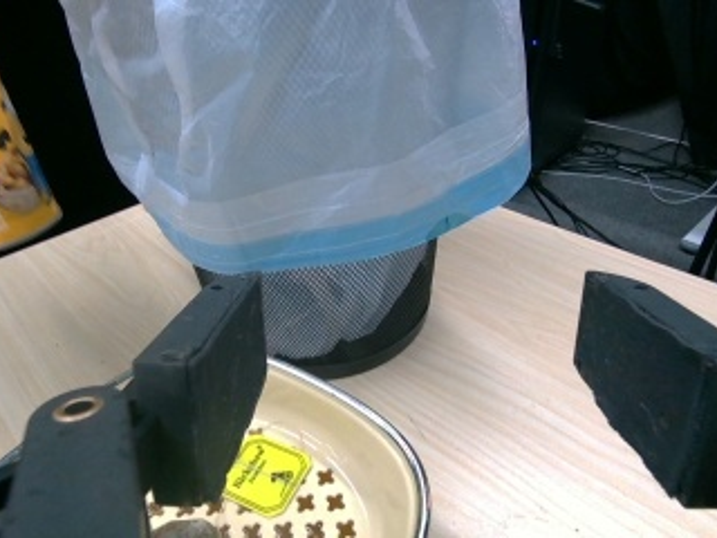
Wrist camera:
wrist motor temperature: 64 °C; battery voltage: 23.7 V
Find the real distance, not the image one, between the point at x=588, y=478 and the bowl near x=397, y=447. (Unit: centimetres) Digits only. 18.2
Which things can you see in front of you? I can see a black mesh bin with a plastic liner, a cream dish holding a yellow tag, part of a yellow container, a light wooden table, and some cables in the background.
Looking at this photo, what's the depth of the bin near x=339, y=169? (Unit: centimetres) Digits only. 23.7
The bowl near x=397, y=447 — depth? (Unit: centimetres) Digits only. 17.3
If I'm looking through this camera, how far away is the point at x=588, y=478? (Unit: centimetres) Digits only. 28.8
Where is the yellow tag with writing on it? The yellow tag is in the cream-coloured dish with the shiny rim.
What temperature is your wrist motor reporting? My wrist motor is reporting 64 °C.
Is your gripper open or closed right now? It is open.
